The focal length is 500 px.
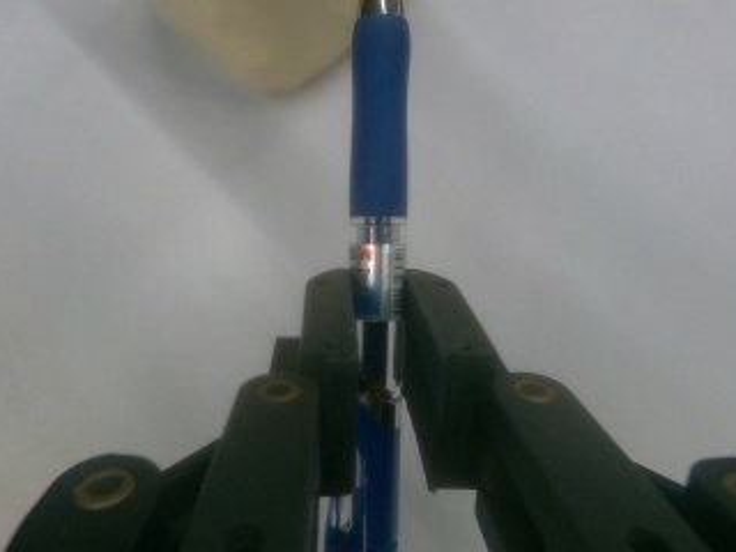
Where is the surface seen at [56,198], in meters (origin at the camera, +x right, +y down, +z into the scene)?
(-0.108, -0.027, 0.164)

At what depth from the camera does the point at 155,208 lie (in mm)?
165

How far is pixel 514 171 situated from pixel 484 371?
11.4 cm

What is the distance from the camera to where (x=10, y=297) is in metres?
0.16

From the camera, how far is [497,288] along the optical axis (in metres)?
0.16

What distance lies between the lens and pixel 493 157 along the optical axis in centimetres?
17.2

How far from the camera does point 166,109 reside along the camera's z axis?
17.3 cm

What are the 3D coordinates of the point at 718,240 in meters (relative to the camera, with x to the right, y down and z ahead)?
(0.112, -0.011, 0.168)

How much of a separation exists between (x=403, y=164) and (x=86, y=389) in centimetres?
12.7

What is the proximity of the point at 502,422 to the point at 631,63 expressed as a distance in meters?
0.17

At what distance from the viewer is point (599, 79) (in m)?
0.18

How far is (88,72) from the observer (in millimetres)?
175

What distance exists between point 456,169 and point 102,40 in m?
0.14

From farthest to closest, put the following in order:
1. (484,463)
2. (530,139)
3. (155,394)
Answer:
(530,139), (155,394), (484,463)

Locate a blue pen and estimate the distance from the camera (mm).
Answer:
(380,127), 85 mm

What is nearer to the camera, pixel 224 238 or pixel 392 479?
pixel 392 479

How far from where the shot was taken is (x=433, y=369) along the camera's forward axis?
76 millimetres

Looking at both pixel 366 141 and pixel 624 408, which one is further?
pixel 624 408
